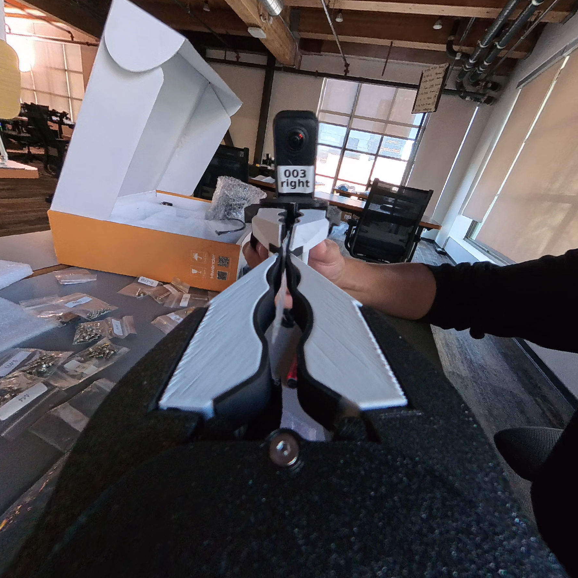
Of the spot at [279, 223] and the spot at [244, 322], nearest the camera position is the spot at [244, 322].
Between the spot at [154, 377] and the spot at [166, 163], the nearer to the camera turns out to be the spot at [154, 377].
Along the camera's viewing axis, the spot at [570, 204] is 2.219 m out.
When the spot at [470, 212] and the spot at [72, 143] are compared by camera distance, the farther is the spot at [470, 212].
